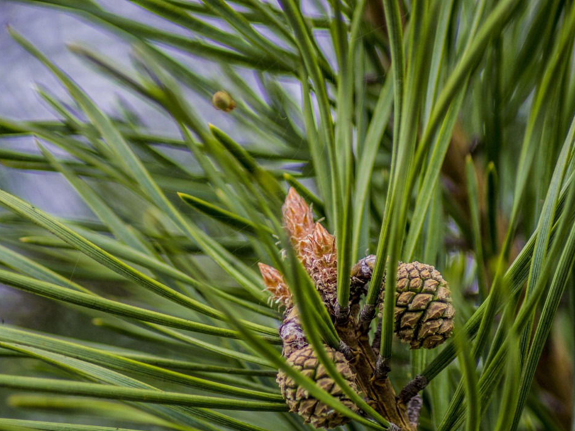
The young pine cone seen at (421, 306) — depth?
about 7.1 cm

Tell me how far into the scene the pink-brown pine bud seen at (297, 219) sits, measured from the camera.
about 7.5 cm

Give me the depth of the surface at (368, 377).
about 6.9 cm

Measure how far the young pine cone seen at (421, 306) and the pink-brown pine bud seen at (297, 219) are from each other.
about 1.9 cm

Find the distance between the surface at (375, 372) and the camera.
about 6.9 cm

